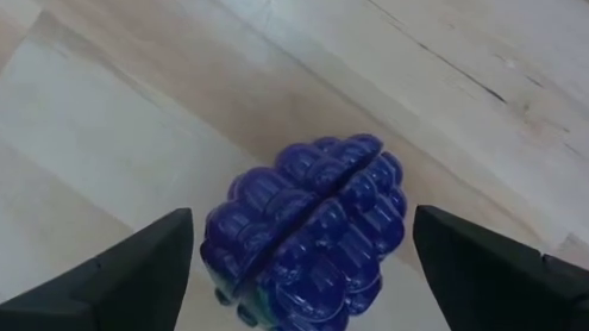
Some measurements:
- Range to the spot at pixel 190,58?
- 12.5 centimetres
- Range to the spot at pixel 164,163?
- 12.7 centimetres
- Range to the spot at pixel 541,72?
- 13.9 centimetres
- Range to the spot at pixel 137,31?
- 12.3 centimetres
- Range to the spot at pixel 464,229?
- 9.0 centimetres
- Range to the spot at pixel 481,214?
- 14.0 centimetres
